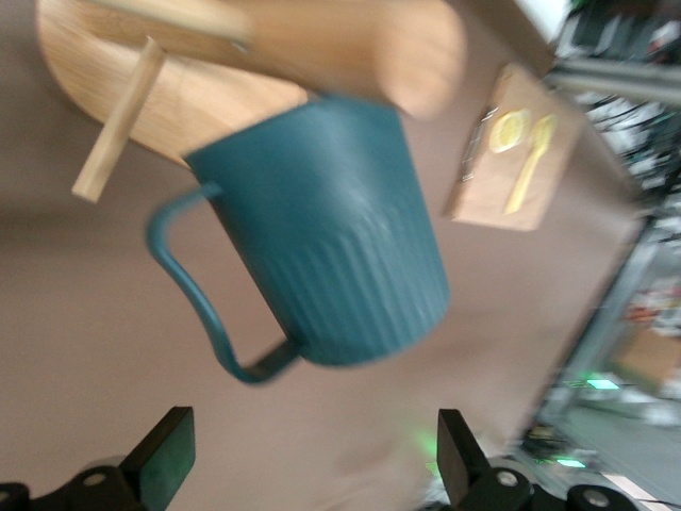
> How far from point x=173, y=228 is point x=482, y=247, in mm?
598 millimeters
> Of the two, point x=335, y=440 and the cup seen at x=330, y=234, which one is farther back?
point x=335, y=440
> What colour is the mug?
The mug is teal blue.
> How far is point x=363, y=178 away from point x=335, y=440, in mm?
701 millimeters
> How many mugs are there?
One mug
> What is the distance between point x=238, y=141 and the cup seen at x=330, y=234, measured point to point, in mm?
43 millimeters
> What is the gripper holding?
Nothing
